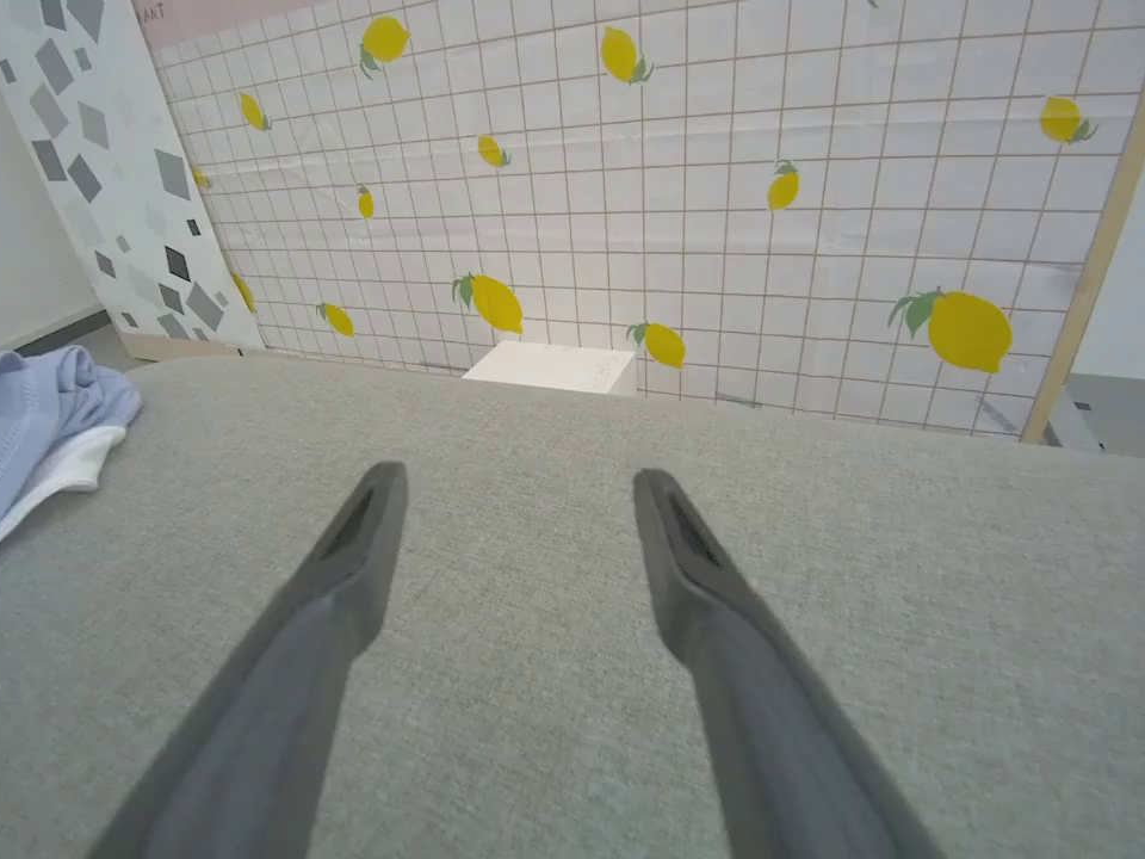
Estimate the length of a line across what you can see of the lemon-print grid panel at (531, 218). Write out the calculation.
Real size ≈ 125.0 cm
Opposite edges: (210, 218), (1099, 218)
Size in pixels = 1099 - 210 = 889 px
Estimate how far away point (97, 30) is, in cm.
96.4
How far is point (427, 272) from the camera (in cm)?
93.4
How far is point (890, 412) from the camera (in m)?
0.712
